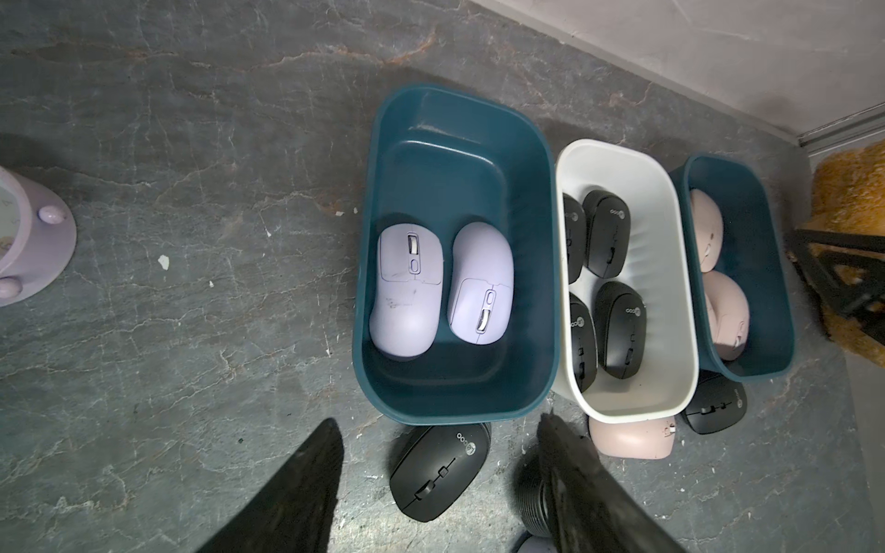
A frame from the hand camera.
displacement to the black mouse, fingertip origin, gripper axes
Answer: Left by 3 millimeters; down by 160 millimeters; forward by 88 millimeters
